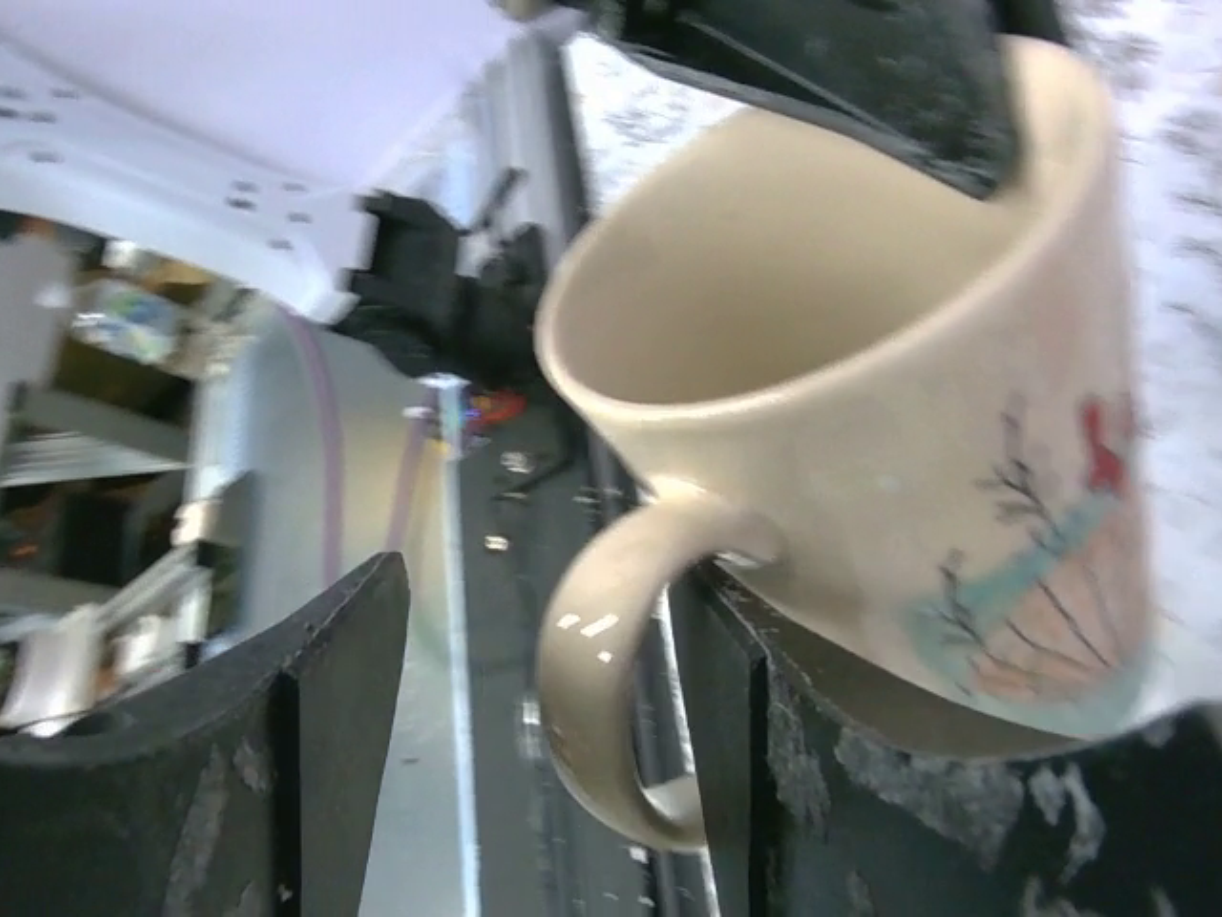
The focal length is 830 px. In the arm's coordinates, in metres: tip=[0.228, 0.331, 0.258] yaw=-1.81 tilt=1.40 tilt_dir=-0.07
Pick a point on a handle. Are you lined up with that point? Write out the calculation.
Handle: pixel (688, 526)
Going straight down, the gripper lands at: (994, 724)
Error right in the image ~ 0.038 m (measured in the arm's xy plane; from this camera angle, the point appears left of the landing spot)
Error up in the image ~ -0.005 m (measured in the arm's xy plane; from this camera angle, the point appears above the landing spot)
Image right, in the arm's axes = (cos(yaw), sin(yaw)) = (cos(-1.81), sin(-1.81)) = (-0.237, -0.972)
Image up, in the arm's axes = (-sin(yaw), cos(yaw)) = (0.972, -0.237)
Move = error right * image right + error up * image up = 0.038 * (-0.237, -0.972) + (-0.005) * (0.972, -0.237) = (-0.014, -0.036) m
Target = tip + move = (0.228, 0.331) + (-0.014, -0.036) = (0.214, 0.295) m
Length of the move = sqrt((-0.014)**2 + (-0.036)**2) = 0.039 m
Lined up (within 0.02 m)? 0.039 >= 0.02, so no
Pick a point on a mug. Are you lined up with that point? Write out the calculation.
Mug: pixel (835, 335)
Going straight down, the gripper lands at: (994, 724)
Error right in the image ~ 0.042 m (measured in the arm's xy plane; from this camera angle, the point appears left of the landing spot)
Error up in the image ~ 0.057 m
Image right, in the arm's axes = (cos(yaw), sin(yaw)) = (cos(-1.81), sin(-1.81)) = (-0.237, -0.972)
Image up, in the arm's axes = (-sin(yaw), cos(yaw)) = (0.972, -0.237)
Move = error right * image right + error up * image up = 0.042 * (-0.237, -0.972) + 0.057 * (0.972, -0.237) = (0.045, -0.054) m
Target = tip + move = (0.228, 0.331) + (0.045, -0.054) = (0.273, 0.277) m
Length of the move = sqrt(0.045**2 + (-0.054)**2) = 0.070 m
Lined up (within 0.02 m)? 0.070 >= 0.02, so no
